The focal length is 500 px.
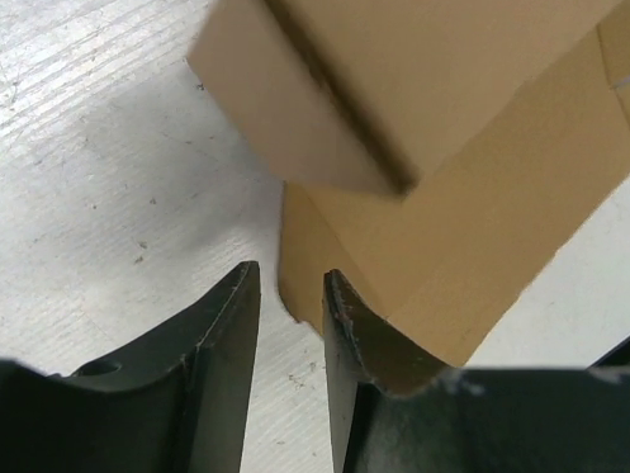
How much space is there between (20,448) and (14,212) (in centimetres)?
18.5

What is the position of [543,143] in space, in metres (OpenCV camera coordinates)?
(0.123, -0.050, 0.267)

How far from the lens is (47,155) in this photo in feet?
0.618

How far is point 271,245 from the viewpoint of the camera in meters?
0.229

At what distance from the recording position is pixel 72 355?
0.213m

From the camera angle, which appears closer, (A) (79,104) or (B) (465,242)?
(A) (79,104)

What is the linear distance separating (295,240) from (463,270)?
0.325 feet

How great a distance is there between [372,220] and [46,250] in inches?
5.67

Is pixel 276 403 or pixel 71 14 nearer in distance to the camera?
pixel 71 14

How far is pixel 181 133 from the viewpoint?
20.3 cm

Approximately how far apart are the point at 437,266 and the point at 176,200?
0.457ft

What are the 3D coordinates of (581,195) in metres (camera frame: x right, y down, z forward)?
(0.151, -0.023, 0.283)

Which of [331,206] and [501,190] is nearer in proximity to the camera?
[331,206]

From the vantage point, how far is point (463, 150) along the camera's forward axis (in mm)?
252

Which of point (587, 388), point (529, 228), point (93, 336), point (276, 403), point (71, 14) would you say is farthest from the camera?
point (529, 228)

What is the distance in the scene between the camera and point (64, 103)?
0.186 m

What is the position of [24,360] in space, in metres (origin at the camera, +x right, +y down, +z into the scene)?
(-0.122, 0.052, 0.207)

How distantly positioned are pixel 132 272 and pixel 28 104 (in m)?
0.077

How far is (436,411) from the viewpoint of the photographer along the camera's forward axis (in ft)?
0.111

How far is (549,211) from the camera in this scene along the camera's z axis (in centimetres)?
27.9

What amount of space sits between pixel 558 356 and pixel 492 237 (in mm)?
97

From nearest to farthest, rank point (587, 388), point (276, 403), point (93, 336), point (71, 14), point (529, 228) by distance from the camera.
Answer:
point (587, 388)
point (71, 14)
point (93, 336)
point (276, 403)
point (529, 228)

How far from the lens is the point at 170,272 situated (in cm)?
21.7
